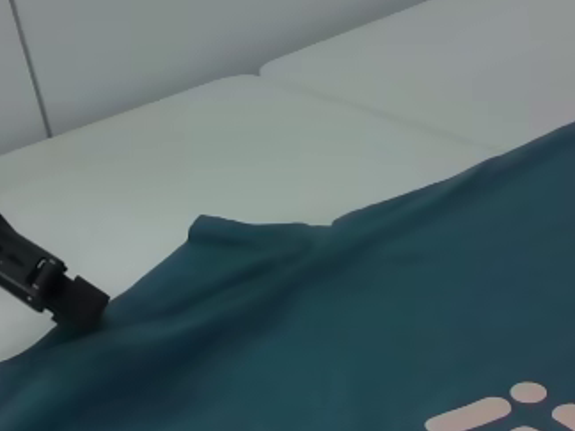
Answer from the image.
Q1. Is pixel column 162, row 360 or pixel column 316, row 128 the nearer one?
A1. pixel column 162, row 360

Q2. Camera-to-shirt near column 366, row 346 range? [cm] A rough figure will do. Number only.
A2. 49

Q3. How far off is pixel column 503, row 197 from whoever took this picture? [cm] A rough figure will do. Number only.
A3. 61

Q4. how far apart the shirt near column 366, row 346 and pixel column 297, row 293
[cm] A rough figure will do. Number only.
A4. 7

